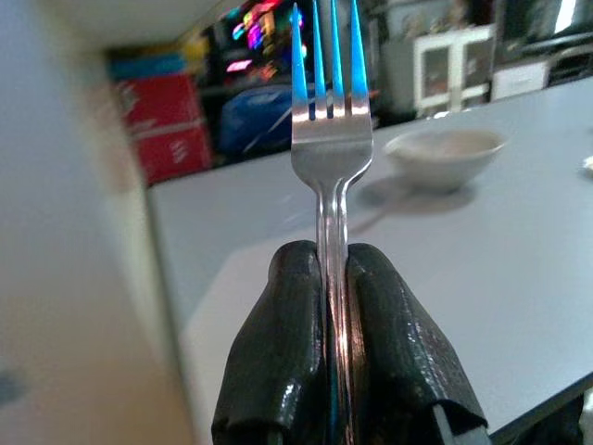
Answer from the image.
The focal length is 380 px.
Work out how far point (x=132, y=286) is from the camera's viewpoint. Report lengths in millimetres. 255 millimetres from the camera.
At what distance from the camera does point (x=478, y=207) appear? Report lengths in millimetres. The depth is 478 millimetres.
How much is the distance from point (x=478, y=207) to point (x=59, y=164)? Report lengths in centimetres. Estimated: 44.9 centimetres.
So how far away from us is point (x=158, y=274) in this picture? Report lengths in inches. 16.9 inches from the camera.
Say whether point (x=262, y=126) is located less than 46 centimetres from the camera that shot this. No.
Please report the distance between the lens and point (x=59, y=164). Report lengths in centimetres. The camera is 21.3 centimetres from point (x=59, y=164).
